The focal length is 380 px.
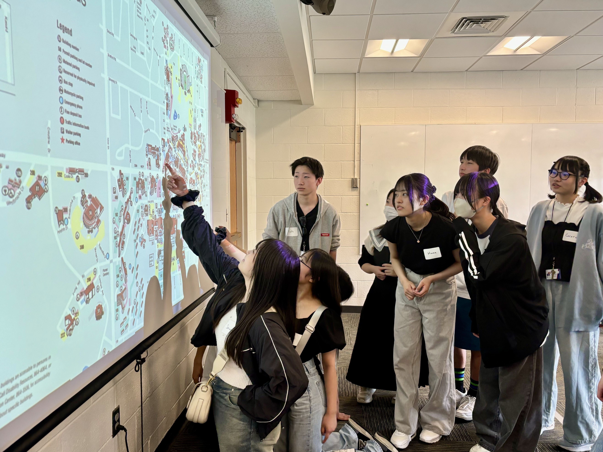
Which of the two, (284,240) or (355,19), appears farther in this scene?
(355,19)

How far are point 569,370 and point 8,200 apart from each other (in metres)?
2.45

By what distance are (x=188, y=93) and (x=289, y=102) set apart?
2.82 meters

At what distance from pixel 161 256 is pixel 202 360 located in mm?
1133

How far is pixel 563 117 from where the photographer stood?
431 centimetres

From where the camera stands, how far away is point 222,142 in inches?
99.8

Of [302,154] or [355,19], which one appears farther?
[302,154]

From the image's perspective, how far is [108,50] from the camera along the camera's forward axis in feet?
3.76

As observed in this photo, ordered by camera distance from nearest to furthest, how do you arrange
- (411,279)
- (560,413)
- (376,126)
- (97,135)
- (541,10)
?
1. (97,135)
2. (411,279)
3. (560,413)
4. (541,10)
5. (376,126)

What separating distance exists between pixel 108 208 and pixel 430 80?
13.7 ft

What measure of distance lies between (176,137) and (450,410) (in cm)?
203

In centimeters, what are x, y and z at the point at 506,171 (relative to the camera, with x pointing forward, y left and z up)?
(431, -234, 63)

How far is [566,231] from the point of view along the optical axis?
6.61 feet

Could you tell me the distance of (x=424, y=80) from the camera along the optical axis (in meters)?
4.39

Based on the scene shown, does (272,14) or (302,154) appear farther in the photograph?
(302,154)

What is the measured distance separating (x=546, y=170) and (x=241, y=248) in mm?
3536

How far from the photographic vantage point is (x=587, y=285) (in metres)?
1.93

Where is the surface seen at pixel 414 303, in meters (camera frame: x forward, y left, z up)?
(2.04, -0.61, -0.42)

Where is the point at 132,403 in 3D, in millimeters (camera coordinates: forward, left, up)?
(1573, 703, -740)

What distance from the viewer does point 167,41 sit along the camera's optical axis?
5.24 ft

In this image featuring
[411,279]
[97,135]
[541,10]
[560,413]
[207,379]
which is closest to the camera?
[97,135]

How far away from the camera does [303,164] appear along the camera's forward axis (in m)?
2.43

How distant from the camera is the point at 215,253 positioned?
5.28 feet
